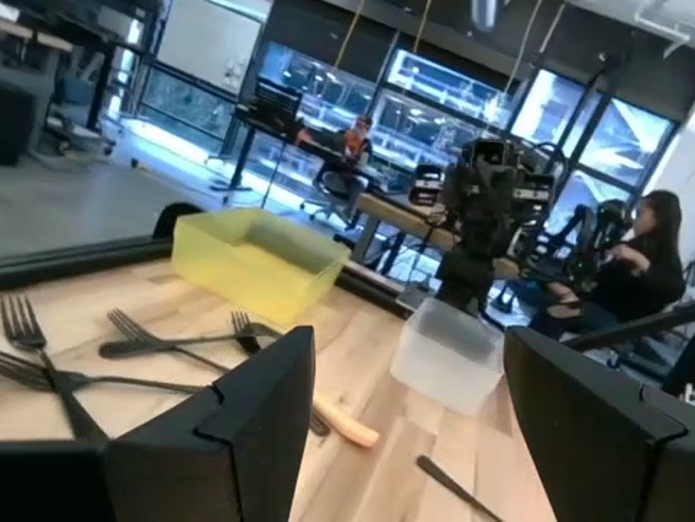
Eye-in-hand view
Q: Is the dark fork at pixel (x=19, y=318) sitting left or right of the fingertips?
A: left
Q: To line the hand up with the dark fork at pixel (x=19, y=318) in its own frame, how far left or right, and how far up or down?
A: left: 11.6 inches; down: 4.5 inches
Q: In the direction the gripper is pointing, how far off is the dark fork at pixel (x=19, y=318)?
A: 9.6 inches
